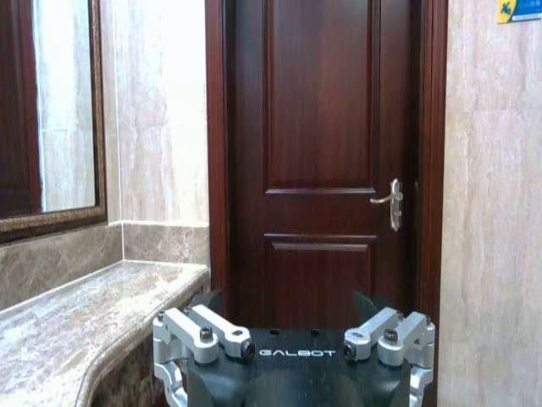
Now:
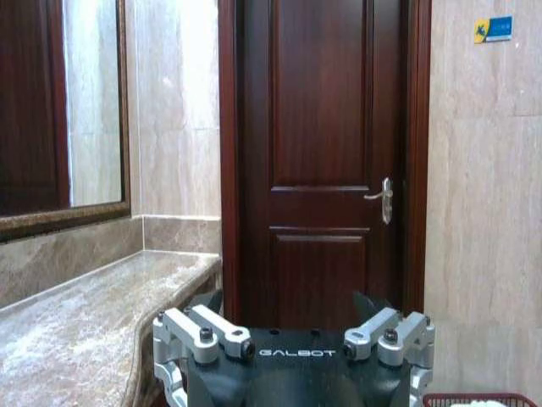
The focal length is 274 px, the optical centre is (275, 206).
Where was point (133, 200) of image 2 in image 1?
[110, 204]
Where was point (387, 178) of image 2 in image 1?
[396, 180]
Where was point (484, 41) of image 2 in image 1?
[510, 20]
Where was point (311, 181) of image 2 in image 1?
[310, 183]
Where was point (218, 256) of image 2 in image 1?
[205, 267]
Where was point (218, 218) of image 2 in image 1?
[205, 224]
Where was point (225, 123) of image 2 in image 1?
[213, 117]
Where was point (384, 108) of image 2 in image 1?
[393, 101]
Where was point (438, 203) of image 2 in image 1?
[455, 208]
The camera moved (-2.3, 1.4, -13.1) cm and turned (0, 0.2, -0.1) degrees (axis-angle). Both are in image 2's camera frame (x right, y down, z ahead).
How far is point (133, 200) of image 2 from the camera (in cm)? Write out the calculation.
Same point in image 1: (110, 204)
Lens distortion: small
Corrected for the turn = (110, 204) rotated by (0, -0.2, 0.1) degrees = (109, 204)
Parallax in x = 109 − 133 = -24 px
Pixels from centre = 109 − 275 = -166 px
Depth = (focal length × move right − pixels from centre × move ahead) ÷ parallax = (274 × (-2.3) − (-166) × (-13.1)) ÷ (-24) = (-630.2 − 2174.6) ÷ (-24) = -2804.8 ÷ (-24) = 116.9 cm
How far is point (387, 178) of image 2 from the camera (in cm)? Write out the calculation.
Same point in image 1: (396, 180)
Lens distortion: small, but non-square pixels can throw off triangulation
Estimated depth ≈ 117.0 cm
